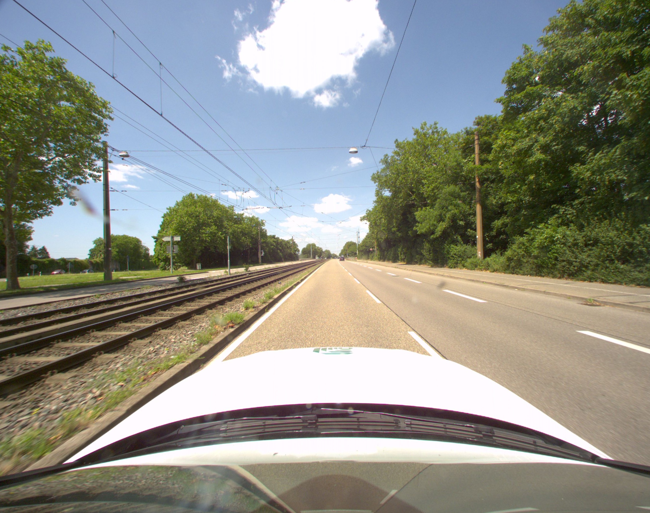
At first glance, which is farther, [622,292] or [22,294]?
[22,294]

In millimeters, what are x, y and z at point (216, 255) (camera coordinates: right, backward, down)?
(-26012, -55800, 93)

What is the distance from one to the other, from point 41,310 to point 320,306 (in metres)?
9.42

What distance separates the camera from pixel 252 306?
6.44 metres

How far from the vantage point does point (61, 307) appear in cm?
858

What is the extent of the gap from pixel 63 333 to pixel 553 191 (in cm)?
2120

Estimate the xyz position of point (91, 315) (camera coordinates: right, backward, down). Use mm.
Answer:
(-6836, -6992, 1718)

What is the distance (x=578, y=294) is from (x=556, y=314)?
148 inches

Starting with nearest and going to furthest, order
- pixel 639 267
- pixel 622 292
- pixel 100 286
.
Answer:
pixel 622 292
pixel 639 267
pixel 100 286

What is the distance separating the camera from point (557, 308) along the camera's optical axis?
6927 mm

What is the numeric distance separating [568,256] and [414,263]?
923 inches

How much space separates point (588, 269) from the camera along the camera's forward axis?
1140cm

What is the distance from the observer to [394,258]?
1874 inches

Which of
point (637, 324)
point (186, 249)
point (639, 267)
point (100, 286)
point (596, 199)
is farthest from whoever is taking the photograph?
point (186, 249)

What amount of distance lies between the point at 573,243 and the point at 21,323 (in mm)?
21315

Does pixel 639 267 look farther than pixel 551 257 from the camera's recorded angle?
No

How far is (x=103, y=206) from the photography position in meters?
20.1

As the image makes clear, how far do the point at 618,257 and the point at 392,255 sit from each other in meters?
39.4

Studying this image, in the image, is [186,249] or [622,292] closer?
[622,292]

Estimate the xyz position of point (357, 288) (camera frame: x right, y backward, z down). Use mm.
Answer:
(1313, -11489, 1555)

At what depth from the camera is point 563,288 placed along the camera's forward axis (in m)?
9.64

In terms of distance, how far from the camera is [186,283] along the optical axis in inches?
634

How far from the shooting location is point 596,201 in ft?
36.4
